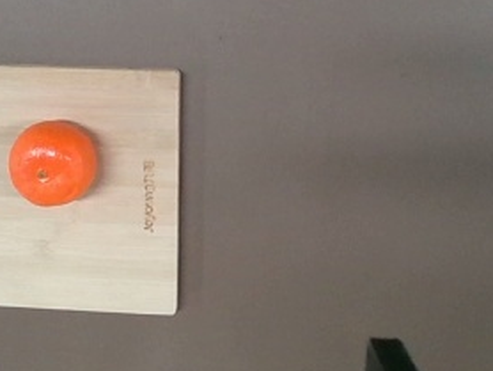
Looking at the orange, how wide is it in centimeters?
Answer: 7.6
